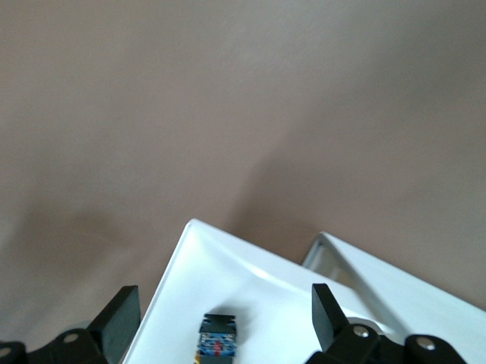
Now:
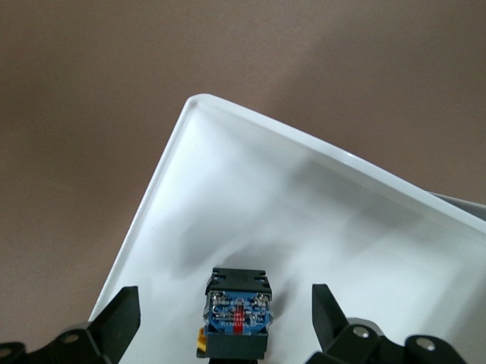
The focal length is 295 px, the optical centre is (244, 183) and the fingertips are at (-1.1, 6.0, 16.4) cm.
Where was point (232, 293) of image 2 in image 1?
[213, 334]
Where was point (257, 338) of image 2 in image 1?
[227, 359]
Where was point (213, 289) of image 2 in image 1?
[202, 331]
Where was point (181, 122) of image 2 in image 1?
[185, 235]
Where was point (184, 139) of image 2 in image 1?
[185, 245]
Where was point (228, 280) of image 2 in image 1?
[212, 324]
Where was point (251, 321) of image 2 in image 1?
[224, 349]
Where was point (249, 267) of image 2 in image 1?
[226, 313]
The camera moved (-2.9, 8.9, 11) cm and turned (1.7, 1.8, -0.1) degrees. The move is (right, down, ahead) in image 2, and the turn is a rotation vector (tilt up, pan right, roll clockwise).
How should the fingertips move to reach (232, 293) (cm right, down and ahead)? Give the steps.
In image 1: (213, 334)
Lens distortion: small
Without the rotation = (213, 334) rotated by (-1.7, -1.8, 0.1) degrees = (203, 346)
Disparity in y = 346 − 293 = 53 px
Pixels from centre = 346 − 183 = 163 px
Depth = (focal length × move down − pixels from centre × move ahead) / disparity = (295 × 8.9 − 163 × 11) / 53 = (2625.5 − 1793) / 53 = 832.5 / 53 = 15.7 cm
Right of the camera = (x − centre x) × depth / focal length = (232 − 244) × 15.7 / 295 = -0.6 cm
Down from the camera = (y − centre y) × depth / focal length = (293 − 183) × 15.7 / 295 = 5.9 cm
Offset = (right, down, depth) − fingertips = (-0.6, 5.9, 15.7) − (-1.1, 6.0, 16.4) = (0.5, -0.1, -0.7) cm
If I closed now, would that point be between the fingertips? yes
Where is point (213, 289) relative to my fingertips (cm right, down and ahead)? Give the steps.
In image 1: (202, 331)
Lens distortion: small
Without the rotation = (202, 331) rotated by (-1.7, -1.8, 0.1) degrees = (191, 343)
Disparity in y = 343 − 289 = 54 px
Pixels from centre = 343 − 183 = 160 px
Depth = (focal length × move down − pixels from centre × move ahead) / disparity = (295 × 8.9 − 160 × 11) / 54 = (2625.5 − 1760) / 54 = 865.5 / 54 = 16.0 cm
Right of the camera = (x − centre x) × depth / focal length = (213 − 244) × 16.0 / 295 = -1.7 cm
Down from the camera = (y − centre y) × depth / focal length = (289 − 183) × 16.0 / 295 = 5.7 cm
Offset = (right, down, depth) − fingertips = (-1.7, 5.7, 16.0) − (-1.1, 6.0, 16.4) = (-0.6, -0.3, -0.4) cm
If I closed now, would that point be between the fingertips? yes
